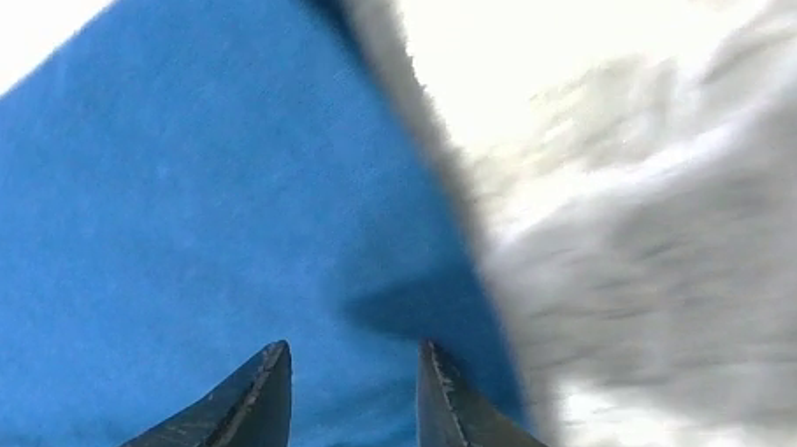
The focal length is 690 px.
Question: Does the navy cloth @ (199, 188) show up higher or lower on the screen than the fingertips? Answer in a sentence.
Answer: The navy cloth @ (199, 188) is higher in the image.

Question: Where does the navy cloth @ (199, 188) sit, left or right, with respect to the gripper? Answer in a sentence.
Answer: Relative to my fingers, the navy cloth is on my left.

